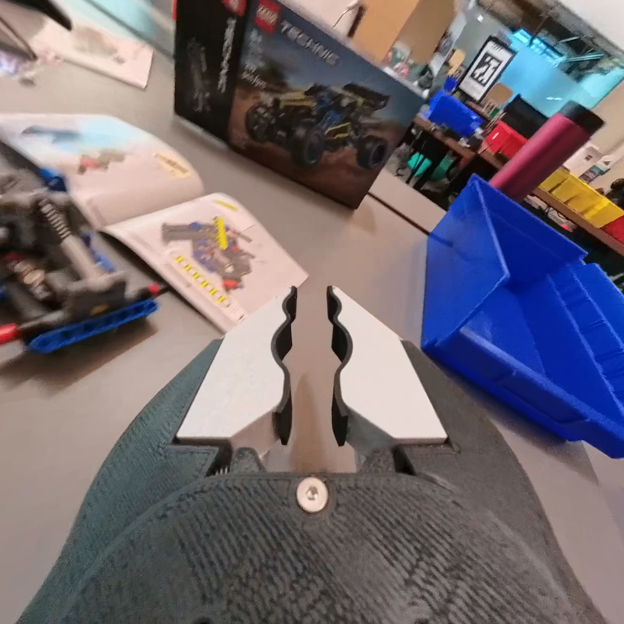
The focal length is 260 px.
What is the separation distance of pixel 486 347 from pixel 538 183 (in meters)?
0.362

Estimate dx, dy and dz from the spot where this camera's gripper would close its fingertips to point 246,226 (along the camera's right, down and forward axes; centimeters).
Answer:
(-5.9, -6.4, 8.5)

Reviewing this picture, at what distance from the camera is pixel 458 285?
251 mm

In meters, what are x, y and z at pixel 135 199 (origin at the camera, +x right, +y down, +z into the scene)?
(-0.139, -0.089, 0.206)

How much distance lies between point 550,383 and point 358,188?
0.298 m

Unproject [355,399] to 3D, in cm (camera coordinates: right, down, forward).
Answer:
(1.2, 2.4, 7.2)

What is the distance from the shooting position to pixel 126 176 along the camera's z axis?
0.206 m

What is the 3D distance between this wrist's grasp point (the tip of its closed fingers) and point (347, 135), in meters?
0.252

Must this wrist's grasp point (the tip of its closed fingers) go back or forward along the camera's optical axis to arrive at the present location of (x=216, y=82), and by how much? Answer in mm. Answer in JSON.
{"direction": "forward", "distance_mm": 133}

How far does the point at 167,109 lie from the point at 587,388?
0.583 m

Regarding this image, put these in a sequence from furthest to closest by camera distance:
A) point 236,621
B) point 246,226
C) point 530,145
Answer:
1. point 530,145
2. point 246,226
3. point 236,621

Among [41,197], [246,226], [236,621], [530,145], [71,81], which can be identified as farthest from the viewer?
[530,145]

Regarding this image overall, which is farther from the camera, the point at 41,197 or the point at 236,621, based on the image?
the point at 41,197

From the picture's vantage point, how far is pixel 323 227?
32.0cm

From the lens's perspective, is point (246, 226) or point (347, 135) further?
point (347, 135)

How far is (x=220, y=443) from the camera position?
0.063m

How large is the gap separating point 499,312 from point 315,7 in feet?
1.517

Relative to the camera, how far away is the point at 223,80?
28.4cm

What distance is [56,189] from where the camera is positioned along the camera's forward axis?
133 mm

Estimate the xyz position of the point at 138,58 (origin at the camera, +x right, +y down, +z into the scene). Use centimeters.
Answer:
(-23.9, -34.9, 36.1)

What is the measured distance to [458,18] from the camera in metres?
1.098

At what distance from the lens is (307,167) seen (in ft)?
1.115

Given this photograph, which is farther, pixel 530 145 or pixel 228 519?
pixel 530 145

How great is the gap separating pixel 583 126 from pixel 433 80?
1490 millimetres

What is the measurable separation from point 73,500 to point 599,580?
343mm

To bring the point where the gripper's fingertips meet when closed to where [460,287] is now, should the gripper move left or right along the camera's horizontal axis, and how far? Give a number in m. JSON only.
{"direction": "right", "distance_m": 0.139}

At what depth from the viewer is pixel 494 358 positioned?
216mm
